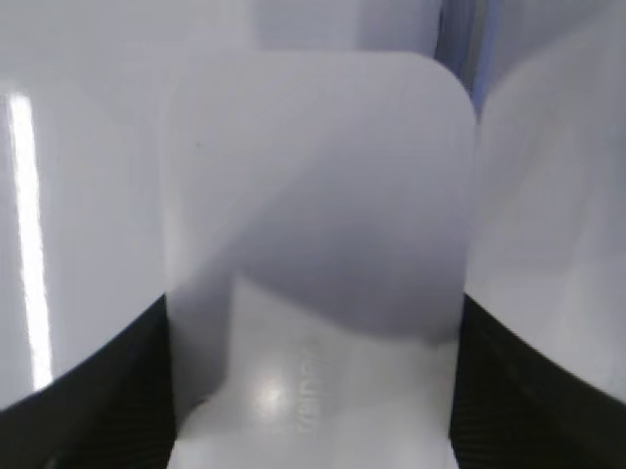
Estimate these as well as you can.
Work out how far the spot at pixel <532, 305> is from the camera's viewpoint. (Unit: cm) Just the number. 18.8
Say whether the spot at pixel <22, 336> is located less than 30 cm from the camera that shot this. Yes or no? Yes.
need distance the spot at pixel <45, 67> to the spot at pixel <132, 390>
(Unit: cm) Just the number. 13.8
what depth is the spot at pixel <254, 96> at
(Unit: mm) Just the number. 88
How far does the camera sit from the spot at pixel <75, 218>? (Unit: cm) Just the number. 18.7
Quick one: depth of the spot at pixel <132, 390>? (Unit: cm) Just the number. 8.2
